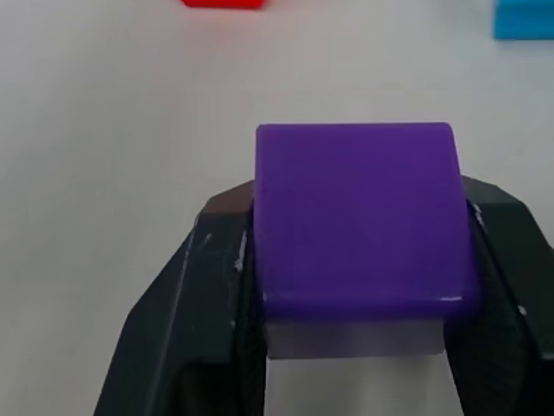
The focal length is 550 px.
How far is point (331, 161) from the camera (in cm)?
7.8
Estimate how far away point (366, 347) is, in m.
0.079
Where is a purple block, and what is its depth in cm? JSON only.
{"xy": [358, 217], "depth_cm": 7.3}
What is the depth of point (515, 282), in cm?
6.1
